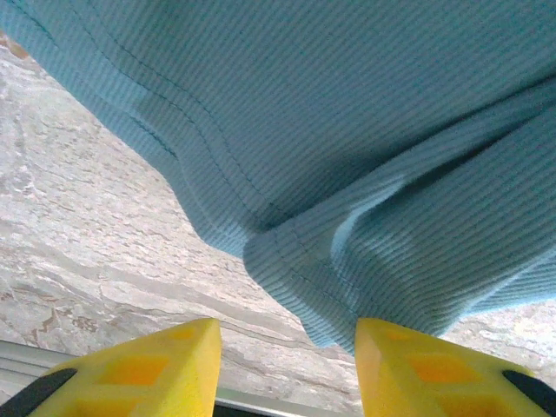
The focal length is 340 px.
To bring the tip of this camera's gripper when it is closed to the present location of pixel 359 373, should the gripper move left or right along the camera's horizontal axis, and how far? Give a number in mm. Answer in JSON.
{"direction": "right", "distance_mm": 19}

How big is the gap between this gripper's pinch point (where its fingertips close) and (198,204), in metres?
0.05

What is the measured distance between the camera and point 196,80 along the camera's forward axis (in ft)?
0.28

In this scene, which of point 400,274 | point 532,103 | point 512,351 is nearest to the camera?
point 532,103

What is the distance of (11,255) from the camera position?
18.3 cm

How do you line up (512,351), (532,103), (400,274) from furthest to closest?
(512,351), (400,274), (532,103)

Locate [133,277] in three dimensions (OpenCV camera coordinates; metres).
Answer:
(-0.071, 0.033, 0.163)

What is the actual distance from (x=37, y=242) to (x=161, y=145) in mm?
112

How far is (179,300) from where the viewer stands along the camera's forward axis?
0.541 feet

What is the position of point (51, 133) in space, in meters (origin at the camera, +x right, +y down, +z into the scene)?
(-0.079, -0.026, 0.116)

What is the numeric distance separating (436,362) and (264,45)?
7.8 centimetres

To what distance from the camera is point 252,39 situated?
7.7cm

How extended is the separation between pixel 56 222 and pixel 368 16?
15.1 centimetres

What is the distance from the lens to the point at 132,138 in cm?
10.4

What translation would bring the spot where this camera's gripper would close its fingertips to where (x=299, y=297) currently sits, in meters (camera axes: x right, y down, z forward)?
(0.003, -0.010, 0.003)

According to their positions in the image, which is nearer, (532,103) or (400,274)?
(532,103)

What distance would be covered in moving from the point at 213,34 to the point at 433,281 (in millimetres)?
79

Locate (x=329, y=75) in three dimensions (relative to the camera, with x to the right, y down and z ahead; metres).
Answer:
(0.011, -0.030, 0.077)

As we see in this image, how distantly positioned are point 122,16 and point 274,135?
46 mm

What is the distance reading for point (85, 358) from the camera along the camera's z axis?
6.8 cm

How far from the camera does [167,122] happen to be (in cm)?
9.5

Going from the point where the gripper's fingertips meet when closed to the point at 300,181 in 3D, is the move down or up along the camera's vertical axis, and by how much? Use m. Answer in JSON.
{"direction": "up", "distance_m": 0.042}

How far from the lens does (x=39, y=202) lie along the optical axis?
14.4 centimetres

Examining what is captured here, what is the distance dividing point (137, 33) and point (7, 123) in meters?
0.07

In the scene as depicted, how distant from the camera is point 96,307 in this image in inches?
7.72

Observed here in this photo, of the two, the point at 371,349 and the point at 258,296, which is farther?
the point at 258,296
